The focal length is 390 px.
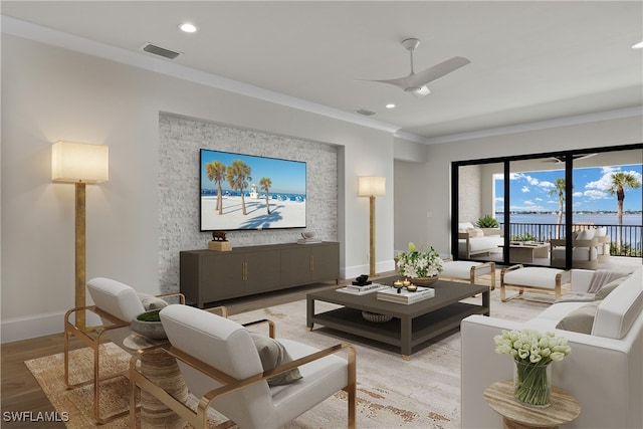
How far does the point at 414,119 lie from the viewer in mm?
7191

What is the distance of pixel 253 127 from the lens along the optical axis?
5391 mm

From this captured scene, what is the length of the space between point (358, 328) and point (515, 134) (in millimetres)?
6269

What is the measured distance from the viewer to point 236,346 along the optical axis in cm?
148

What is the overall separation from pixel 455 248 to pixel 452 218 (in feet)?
2.24

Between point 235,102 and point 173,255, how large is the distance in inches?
83.1

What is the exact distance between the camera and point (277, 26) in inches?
141

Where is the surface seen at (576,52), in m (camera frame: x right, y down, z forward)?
(2.73, -1.73, 4.22)

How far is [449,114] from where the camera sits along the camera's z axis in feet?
22.5

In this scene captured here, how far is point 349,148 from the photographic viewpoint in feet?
22.5

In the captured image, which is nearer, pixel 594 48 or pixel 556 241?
pixel 594 48

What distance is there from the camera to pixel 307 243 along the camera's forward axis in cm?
587

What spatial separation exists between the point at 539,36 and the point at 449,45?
83 cm

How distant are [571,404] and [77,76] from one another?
4.60 metres

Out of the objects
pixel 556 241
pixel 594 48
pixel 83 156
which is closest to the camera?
pixel 83 156

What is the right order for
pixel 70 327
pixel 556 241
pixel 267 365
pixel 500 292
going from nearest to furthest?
pixel 267 365 → pixel 70 327 → pixel 500 292 → pixel 556 241

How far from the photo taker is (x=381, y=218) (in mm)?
7500

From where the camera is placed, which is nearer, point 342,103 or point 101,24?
point 101,24

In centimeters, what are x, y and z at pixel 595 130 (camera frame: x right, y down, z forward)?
(479, -148, 689)

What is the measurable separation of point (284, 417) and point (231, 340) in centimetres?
46

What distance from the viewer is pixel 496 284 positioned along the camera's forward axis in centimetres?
610

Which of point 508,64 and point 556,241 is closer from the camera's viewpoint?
point 508,64

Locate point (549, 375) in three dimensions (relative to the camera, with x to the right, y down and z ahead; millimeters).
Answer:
(894, 631, 1548)
